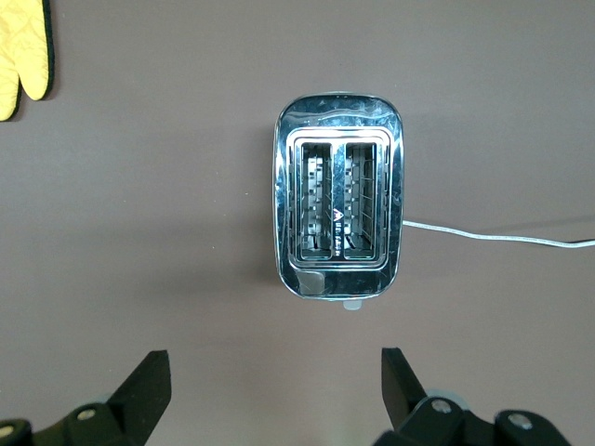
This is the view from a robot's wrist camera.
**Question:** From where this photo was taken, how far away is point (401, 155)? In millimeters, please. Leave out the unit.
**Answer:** 418

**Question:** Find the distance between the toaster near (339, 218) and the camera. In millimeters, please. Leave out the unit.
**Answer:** 431

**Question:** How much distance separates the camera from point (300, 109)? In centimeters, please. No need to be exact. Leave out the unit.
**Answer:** 41

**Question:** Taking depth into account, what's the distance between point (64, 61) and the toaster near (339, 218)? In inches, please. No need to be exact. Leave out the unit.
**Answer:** 21

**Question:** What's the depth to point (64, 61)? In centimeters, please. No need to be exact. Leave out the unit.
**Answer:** 58

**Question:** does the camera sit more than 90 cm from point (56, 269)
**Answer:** no

